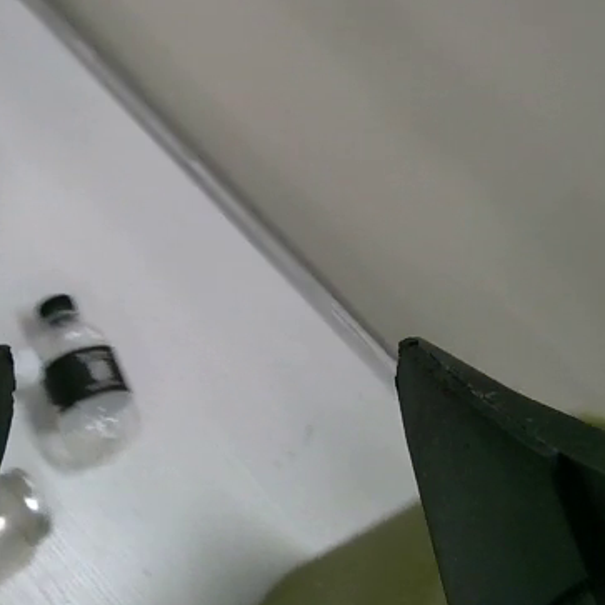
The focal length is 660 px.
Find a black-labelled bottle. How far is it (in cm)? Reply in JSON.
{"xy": [85, 387], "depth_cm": 49.5}
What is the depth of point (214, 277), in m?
0.683
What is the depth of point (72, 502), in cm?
50.4
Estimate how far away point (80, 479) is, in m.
0.516
